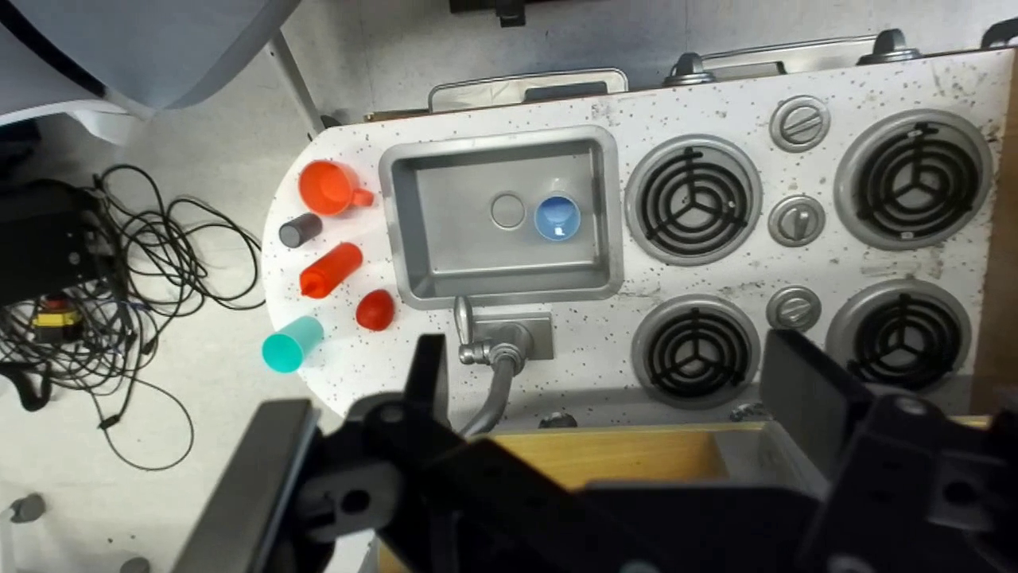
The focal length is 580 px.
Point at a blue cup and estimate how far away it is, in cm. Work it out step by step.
Position in the image: (557, 216)
Edges: (534, 218), (580, 218)
Apparent size = 580 − 534 = 46 px
Physical size ≈ 4.7 cm
Distance = focal length × physical size ÷ apparent size = 580 × 4.7 ÷ 46 = 59.3 cm
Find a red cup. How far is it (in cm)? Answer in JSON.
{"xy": [326, 189], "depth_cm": 60.2}
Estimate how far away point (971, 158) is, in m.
0.536
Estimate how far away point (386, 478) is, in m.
0.113
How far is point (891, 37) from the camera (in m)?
0.574
